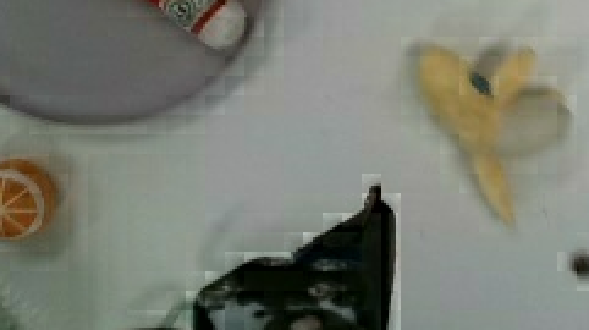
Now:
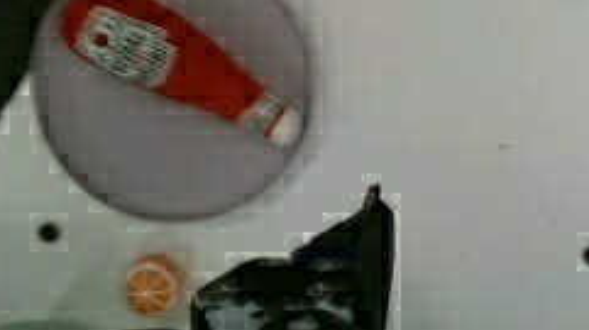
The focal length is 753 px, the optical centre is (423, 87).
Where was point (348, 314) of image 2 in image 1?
on the gripper
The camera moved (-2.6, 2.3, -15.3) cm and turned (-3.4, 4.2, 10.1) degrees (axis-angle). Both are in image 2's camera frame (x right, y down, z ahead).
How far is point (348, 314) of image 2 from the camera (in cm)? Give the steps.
In image 1: it moves with the camera, so can't triangulate
Depth ≈ 10.9 cm
